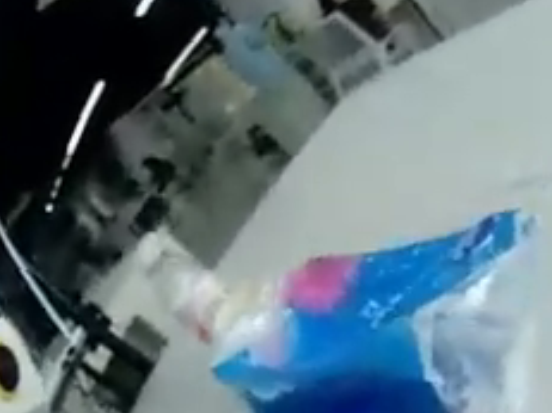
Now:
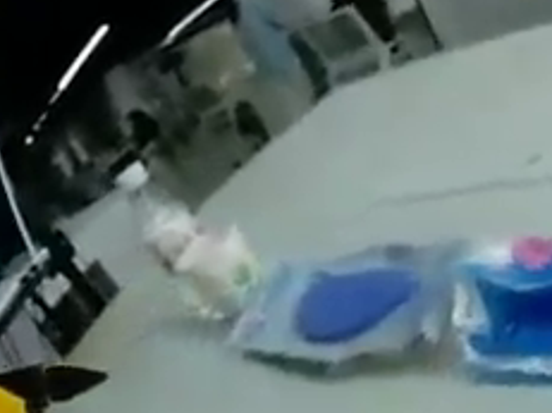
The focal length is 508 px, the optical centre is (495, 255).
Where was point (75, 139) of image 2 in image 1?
[94, 196]
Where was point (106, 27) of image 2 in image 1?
[102, 82]
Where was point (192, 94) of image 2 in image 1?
[201, 126]
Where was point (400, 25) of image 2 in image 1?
[392, 20]
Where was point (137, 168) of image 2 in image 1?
[152, 237]
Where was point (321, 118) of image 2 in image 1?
[333, 131]
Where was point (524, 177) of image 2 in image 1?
out of view
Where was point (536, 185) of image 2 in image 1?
out of view
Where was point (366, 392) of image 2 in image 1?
out of view
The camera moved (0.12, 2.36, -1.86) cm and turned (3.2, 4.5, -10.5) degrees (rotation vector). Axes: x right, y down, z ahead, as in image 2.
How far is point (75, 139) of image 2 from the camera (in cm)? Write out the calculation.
Match in image 1: (94, 196)
Lens distortion: too large to triangulate
Depth ≈ 368.1 cm
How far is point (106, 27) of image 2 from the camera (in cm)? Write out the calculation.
Match in image 1: (102, 82)
Lens distortion: too large to triangulate
Depth ≈ 359.7 cm
